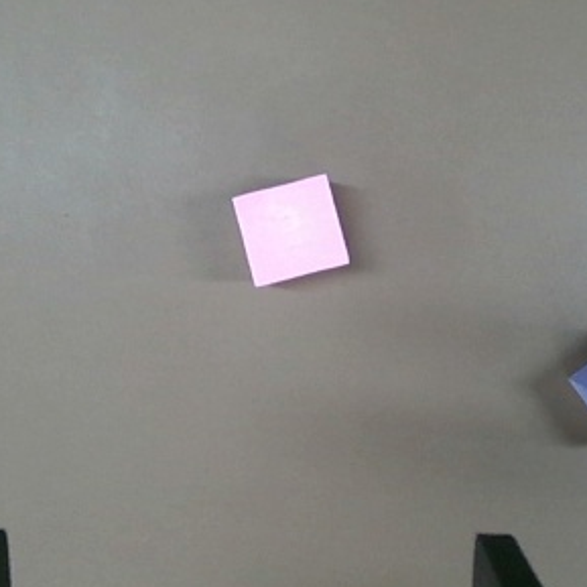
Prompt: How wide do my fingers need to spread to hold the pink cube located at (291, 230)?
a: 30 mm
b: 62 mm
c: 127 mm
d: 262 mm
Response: b: 62 mm

